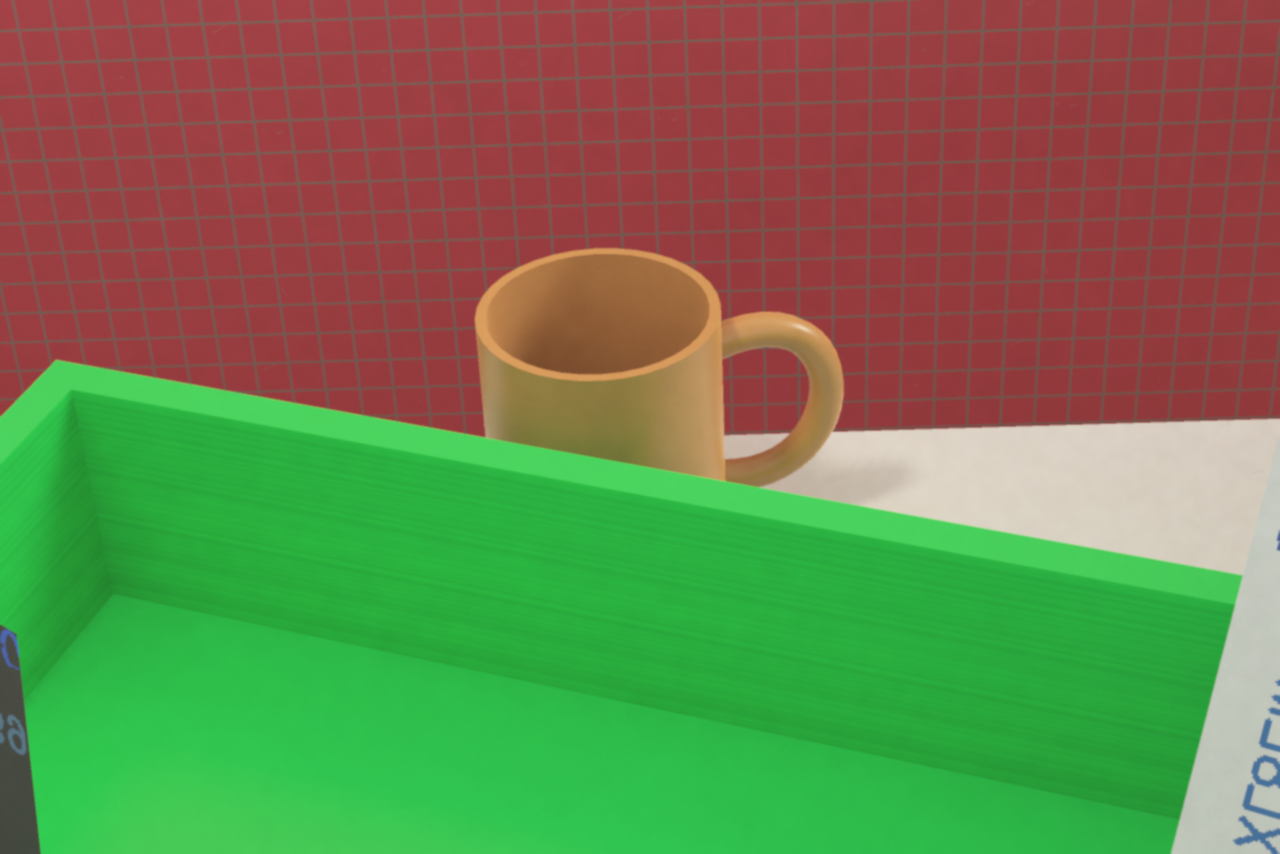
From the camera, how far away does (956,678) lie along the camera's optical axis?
0.65 m

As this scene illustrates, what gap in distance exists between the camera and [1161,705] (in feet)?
2.06

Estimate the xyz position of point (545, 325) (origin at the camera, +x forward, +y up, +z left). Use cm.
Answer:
(74.0, 2.9, 2.7)

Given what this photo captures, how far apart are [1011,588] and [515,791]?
142mm

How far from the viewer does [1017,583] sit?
0.62m

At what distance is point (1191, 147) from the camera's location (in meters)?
1.00

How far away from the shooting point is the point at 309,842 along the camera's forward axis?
0.65 m

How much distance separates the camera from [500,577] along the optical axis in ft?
2.24

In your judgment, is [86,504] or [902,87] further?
[902,87]

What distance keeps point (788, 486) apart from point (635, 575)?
12.1 cm

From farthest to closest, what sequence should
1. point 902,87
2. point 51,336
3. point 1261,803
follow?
point 51,336 → point 902,87 → point 1261,803

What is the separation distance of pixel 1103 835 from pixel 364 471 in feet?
0.70

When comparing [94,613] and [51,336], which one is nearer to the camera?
[94,613]

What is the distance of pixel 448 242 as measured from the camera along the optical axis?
3.367 feet

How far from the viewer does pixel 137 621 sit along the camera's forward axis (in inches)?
28.77

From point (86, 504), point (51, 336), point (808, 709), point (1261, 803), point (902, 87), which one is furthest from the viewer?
point (51, 336)

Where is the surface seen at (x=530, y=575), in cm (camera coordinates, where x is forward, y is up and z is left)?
(67.9, -4.0, 2.9)

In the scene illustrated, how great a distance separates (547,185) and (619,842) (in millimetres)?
415

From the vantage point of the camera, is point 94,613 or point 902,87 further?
point 902,87

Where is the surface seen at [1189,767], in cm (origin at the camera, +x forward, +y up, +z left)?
(63.7, -8.5, -13.7)

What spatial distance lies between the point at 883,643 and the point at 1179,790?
8.3cm

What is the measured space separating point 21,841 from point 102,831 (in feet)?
0.50

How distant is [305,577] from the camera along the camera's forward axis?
2.329ft
